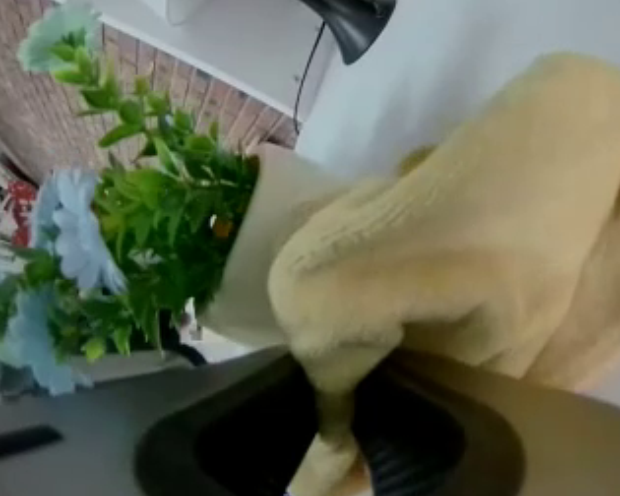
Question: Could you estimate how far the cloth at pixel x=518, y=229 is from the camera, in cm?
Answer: ~9.0 cm

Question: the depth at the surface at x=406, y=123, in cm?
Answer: ~18.5 cm

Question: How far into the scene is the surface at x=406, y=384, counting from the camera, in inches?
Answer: ~2.9 in

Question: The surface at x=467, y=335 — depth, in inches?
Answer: ~3.7 in

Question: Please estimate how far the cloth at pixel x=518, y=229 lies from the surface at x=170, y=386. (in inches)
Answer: ~4.5 in

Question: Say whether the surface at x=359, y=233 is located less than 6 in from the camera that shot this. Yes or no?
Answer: Yes

